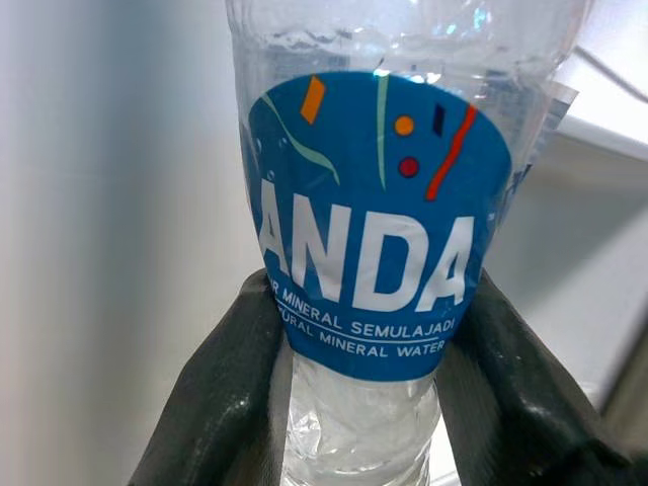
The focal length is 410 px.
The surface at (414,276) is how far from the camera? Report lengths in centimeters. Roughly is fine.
Looks like 6 centimeters.
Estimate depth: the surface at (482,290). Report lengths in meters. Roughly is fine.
Roughly 0.07 meters from the viewpoint.
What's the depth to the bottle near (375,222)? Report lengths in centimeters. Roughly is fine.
Maybe 6 centimeters.
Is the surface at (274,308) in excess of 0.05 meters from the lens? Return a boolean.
true
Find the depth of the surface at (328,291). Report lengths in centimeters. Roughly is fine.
That's 6 centimeters.
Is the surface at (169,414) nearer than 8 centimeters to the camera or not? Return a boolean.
true
